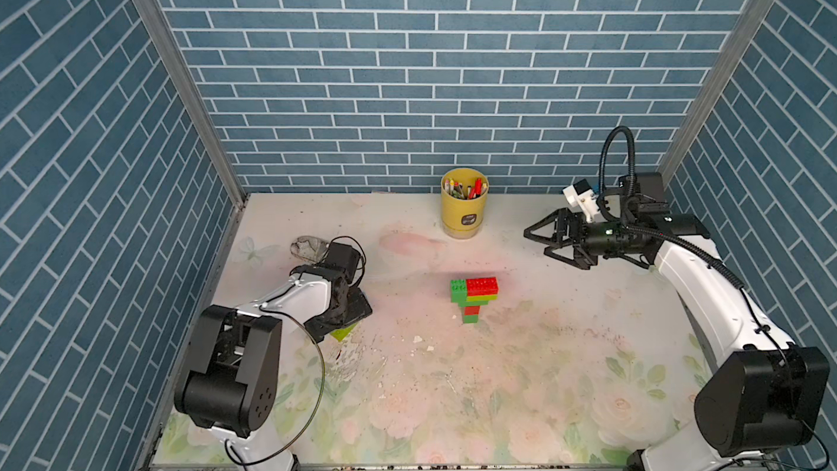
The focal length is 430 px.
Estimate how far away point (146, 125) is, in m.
0.87
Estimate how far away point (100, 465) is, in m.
0.75
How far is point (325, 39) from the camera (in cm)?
92.4
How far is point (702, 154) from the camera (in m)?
1.06
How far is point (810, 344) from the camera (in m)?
0.76
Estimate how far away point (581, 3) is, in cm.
87.1
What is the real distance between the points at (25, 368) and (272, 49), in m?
0.71
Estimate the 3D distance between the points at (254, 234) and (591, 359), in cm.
88.0
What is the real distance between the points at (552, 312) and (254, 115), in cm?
86.0
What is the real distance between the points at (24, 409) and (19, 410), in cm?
0.8
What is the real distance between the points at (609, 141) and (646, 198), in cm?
13.3
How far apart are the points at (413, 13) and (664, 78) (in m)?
0.59
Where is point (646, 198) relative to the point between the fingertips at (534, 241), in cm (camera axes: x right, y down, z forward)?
13.6, -6.9, -14.4
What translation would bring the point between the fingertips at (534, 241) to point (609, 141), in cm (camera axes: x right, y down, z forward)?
11.3, -17.3, -6.4
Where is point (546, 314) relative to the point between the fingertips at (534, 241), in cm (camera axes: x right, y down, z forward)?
7.2, 17.1, 18.5
